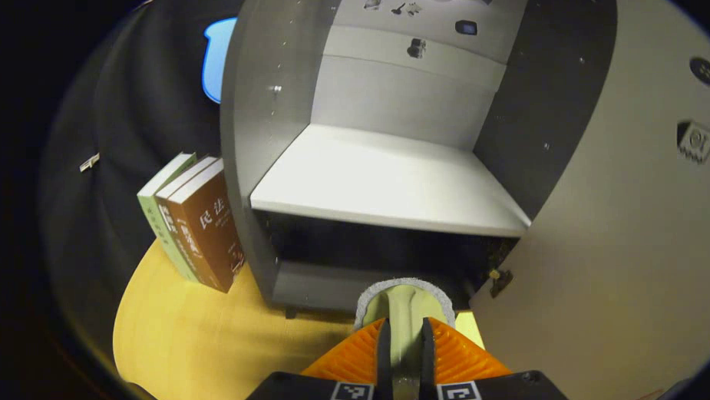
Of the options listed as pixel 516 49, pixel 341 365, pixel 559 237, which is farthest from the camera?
pixel 516 49

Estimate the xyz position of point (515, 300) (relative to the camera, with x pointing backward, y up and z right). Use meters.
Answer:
(-0.242, -0.150, 0.201)

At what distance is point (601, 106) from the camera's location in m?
0.137

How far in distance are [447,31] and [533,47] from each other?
16.8 cm

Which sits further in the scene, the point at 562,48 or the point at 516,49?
the point at 516,49

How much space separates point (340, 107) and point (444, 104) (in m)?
0.208

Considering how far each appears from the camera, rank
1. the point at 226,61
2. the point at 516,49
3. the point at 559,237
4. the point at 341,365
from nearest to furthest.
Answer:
the point at 341,365
the point at 226,61
the point at 559,237
the point at 516,49

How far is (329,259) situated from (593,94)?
0.488 m

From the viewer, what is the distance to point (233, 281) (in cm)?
47.9

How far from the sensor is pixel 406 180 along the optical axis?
0.325 m

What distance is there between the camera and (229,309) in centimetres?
42.0

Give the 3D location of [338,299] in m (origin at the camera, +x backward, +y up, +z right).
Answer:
(-0.352, -0.173, -0.032)

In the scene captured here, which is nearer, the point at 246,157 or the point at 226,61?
the point at 226,61

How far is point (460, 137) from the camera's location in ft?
1.559

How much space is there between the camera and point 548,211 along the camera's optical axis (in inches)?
8.54

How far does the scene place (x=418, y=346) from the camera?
0.352ft

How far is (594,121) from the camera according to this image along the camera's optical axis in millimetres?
150

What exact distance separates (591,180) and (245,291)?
0.620 meters

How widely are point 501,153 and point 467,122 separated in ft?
0.416

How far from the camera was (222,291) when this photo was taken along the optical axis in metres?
0.449

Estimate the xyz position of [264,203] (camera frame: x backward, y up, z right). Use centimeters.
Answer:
(-25.7, -0.4, -10.0)

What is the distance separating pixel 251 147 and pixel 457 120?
1.321 ft

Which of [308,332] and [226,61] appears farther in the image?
[308,332]
